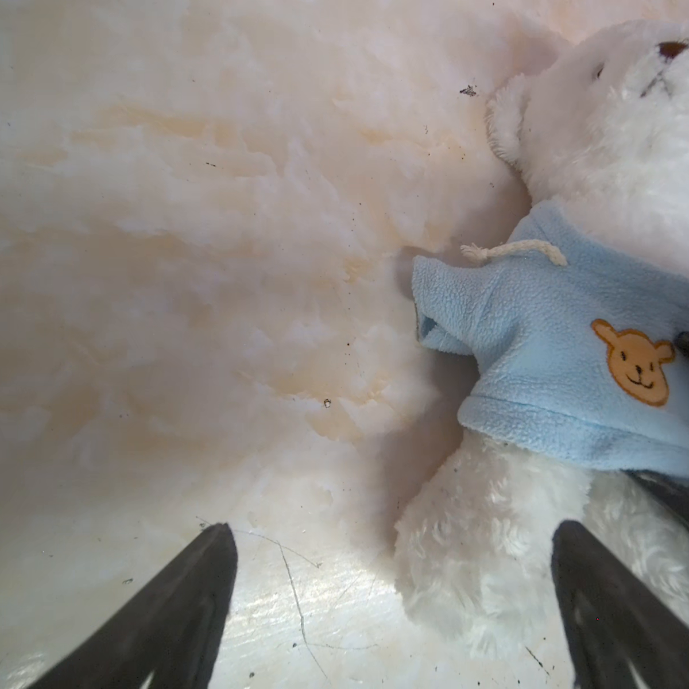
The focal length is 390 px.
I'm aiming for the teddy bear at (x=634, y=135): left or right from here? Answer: Right
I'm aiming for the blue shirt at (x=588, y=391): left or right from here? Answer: Right
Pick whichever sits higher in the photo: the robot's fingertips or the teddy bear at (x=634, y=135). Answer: The teddy bear at (x=634, y=135)
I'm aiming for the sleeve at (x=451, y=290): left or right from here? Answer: Right
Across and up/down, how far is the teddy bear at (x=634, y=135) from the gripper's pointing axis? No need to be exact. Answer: Right by 12 cm / up by 8 cm
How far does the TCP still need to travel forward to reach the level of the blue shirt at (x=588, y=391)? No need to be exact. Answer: 7 cm
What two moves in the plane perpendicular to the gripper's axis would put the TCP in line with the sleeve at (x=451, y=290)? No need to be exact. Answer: Right by 3 cm / up by 2 cm
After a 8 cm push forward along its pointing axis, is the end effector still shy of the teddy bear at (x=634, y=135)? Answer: Yes
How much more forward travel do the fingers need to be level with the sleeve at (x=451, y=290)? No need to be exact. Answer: 11 cm
